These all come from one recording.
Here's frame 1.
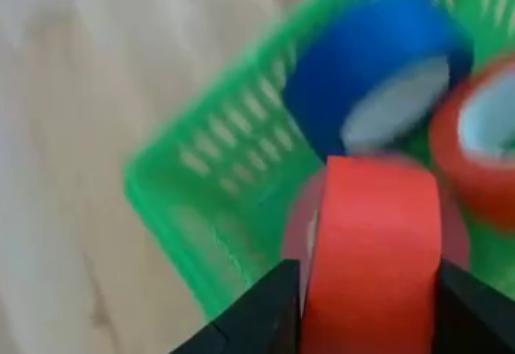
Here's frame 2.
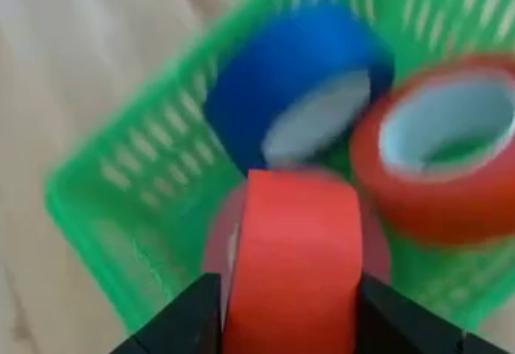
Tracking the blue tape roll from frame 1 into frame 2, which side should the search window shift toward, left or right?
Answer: left
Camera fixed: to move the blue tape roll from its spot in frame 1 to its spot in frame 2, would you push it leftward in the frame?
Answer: yes
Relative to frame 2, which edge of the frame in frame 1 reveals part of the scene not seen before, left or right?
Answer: left
